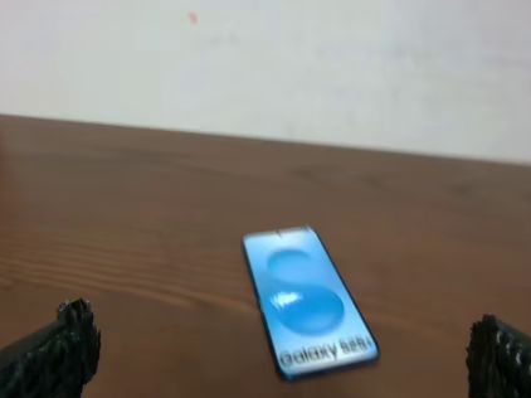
If I wanted my jaws lined up with the phone at pixel <318, 330>, how far would I slide sideways?

0.026 metres right.

Give me the range from the camera to the phone at pixel <318, 330>.

0.300 metres.

